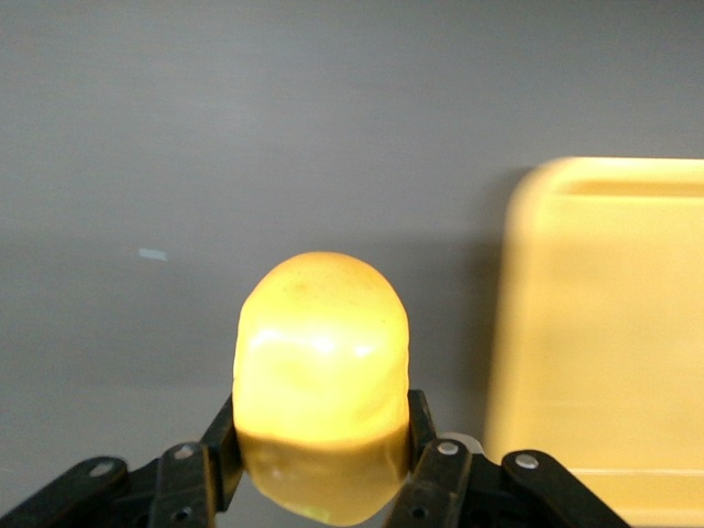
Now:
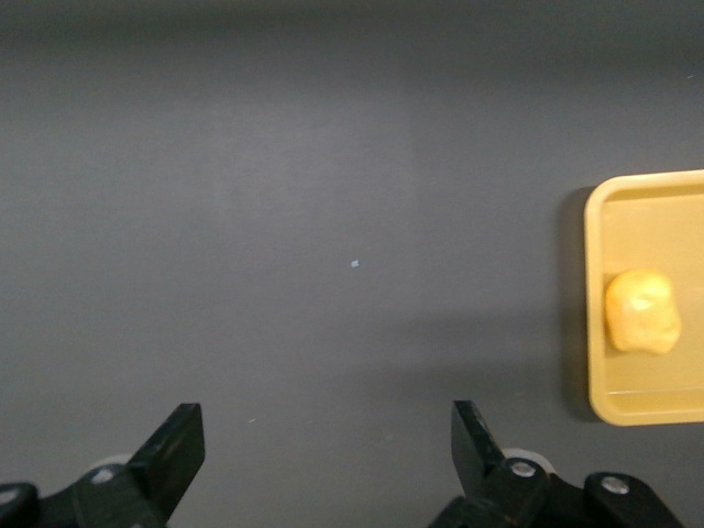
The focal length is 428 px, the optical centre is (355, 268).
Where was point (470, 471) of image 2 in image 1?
on the gripper
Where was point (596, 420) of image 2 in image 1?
hidden
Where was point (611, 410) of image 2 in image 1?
hidden
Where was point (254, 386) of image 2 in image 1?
out of view
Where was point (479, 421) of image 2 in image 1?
on the gripper
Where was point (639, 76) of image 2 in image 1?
out of view
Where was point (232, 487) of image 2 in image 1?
out of view
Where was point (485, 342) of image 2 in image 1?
hidden
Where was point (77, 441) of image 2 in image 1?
out of view
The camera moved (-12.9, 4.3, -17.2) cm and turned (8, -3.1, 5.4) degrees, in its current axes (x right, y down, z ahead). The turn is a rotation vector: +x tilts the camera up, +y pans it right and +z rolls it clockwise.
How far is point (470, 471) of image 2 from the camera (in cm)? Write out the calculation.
Match in image 1: it moves with the camera, so can't triangulate
Depth ~ 12.6 cm
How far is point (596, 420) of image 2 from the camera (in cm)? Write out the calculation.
Match in image 1: hidden, so can't triangulate
Depth ~ 47.3 cm
